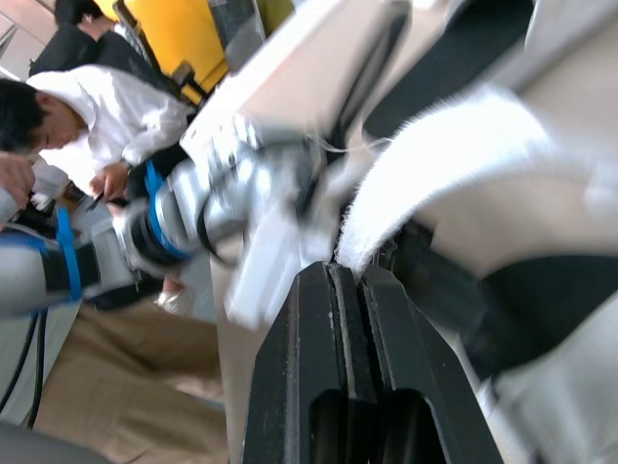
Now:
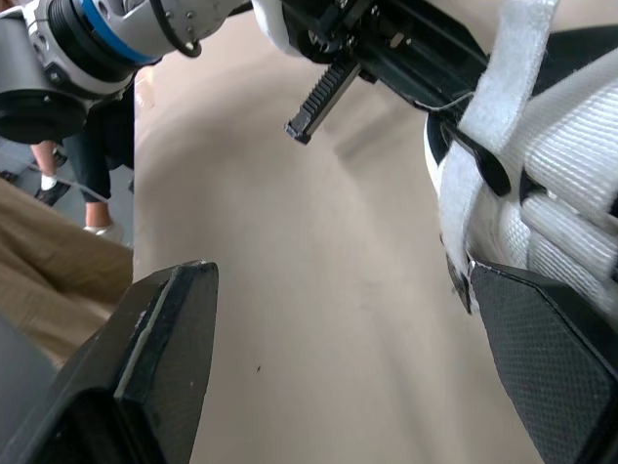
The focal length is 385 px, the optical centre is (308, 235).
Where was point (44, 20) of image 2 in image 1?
[129, 237]
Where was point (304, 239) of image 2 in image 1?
hidden
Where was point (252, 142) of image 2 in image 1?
hidden
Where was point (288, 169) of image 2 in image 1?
hidden
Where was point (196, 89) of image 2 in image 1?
hidden
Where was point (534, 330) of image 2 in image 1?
on the gripper
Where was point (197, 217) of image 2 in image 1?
hidden
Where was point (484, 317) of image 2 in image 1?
on the gripper
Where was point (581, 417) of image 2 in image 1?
on the gripper
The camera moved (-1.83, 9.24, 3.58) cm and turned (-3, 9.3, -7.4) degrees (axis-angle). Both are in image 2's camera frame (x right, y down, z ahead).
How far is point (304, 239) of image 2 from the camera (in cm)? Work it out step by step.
In image 1: hidden, so can't triangulate
Depth: about 19.0 cm
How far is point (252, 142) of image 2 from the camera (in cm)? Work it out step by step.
In image 1: hidden, so can't triangulate
Depth: about 24.6 cm
